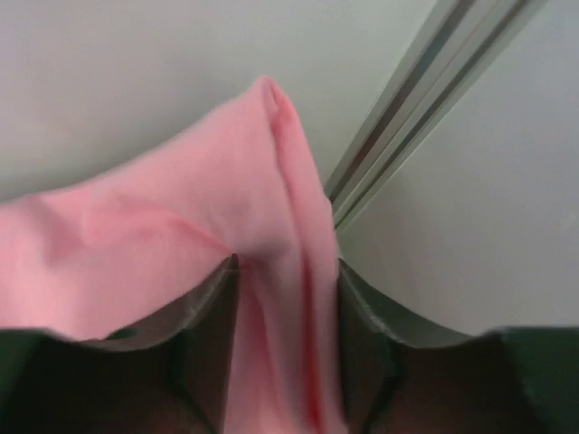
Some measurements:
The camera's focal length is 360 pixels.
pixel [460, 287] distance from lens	23.0 cm.
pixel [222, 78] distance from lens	17.8 cm.
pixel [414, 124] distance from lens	23.0 cm.
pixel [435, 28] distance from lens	17.9 cm.
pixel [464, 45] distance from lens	17.8 cm.
